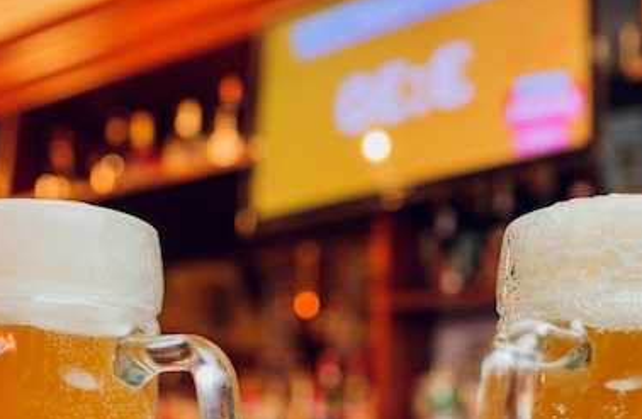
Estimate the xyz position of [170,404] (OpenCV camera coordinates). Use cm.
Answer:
(-53, 68, 340)

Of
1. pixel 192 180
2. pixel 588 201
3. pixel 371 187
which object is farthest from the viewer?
pixel 192 180

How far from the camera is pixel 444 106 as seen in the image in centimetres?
247

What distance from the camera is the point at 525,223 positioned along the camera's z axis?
0.56 m

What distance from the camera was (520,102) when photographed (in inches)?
90.7

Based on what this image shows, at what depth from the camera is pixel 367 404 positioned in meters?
2.84

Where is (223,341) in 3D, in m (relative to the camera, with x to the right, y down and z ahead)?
(-0.37, 0.50, 3.70)

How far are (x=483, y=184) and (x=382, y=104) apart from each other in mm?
405

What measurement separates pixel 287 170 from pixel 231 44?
0.57 metres

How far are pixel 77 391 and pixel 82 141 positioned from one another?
3.40 metres

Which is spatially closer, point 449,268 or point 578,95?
point 578,95

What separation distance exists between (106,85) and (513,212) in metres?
1.53

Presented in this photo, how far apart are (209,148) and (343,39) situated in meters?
0.82

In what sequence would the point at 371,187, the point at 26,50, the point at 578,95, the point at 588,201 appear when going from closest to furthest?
the point at 588,201 < the point at 578,95 < the point at 371,187 < the point at 26,50

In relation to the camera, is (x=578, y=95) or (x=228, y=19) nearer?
(x=578, y=95)

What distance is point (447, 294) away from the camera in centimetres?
248

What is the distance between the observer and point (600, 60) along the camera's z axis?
2148 mm

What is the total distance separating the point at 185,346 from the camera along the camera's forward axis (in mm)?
523

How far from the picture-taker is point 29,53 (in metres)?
3.65

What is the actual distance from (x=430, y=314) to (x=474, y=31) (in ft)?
2.60

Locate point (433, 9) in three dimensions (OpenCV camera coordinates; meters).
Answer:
(0.29, -0.52, 2.56)

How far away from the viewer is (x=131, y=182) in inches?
129

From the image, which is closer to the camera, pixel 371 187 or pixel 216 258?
pixel 371 187
